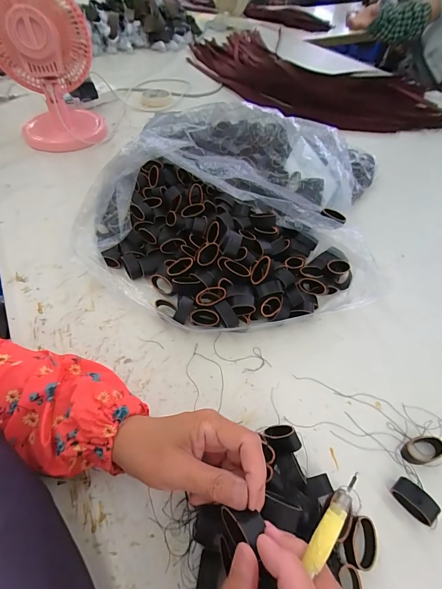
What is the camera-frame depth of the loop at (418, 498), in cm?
28.6
